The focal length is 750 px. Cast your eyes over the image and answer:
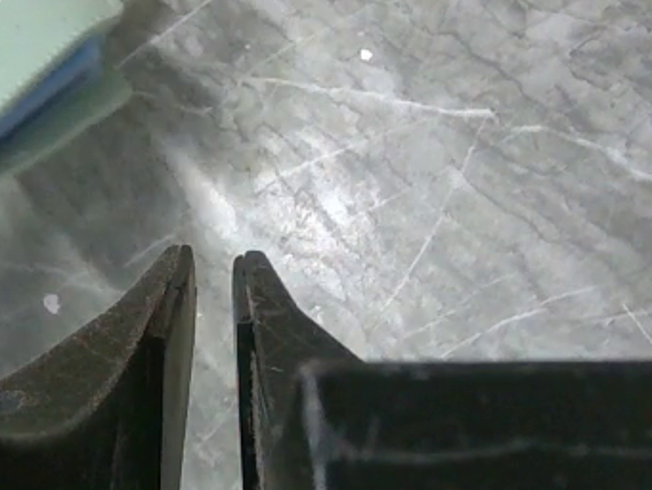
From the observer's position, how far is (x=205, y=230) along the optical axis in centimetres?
28.2

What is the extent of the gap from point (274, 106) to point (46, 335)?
15.5 centimetres

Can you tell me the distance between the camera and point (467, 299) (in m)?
0.233

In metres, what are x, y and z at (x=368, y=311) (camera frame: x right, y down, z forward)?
(0.013, 0.021, 0.250)

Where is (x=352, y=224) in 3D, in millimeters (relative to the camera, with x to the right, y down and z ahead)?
(8, -7, 251)

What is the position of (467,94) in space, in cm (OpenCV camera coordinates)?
(4.2, -4.5, 22.9)

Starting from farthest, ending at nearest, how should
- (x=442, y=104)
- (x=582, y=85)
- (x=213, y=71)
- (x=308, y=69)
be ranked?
(x=213, y=71) → (x=308, y=69) → (x=442, y=104) → (x=582, y=85)

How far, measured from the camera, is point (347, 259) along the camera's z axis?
252 mm

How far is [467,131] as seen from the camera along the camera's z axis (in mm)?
230

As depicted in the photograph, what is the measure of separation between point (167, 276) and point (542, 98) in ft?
0.442

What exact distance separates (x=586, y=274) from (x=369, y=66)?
9.1 cm

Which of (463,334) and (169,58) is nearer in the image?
(463,334)

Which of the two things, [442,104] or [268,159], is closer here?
[442,104]

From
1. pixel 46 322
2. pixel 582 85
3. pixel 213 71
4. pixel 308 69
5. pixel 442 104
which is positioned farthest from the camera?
pixel 46 322

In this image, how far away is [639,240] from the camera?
209 mm

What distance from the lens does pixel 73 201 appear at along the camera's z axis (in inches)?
12.50

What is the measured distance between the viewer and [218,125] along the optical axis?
276 mm

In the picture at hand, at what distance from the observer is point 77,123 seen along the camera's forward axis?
0.262m

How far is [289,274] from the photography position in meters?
0.263

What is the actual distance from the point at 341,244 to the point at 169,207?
0.077m

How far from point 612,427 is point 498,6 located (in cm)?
20.3
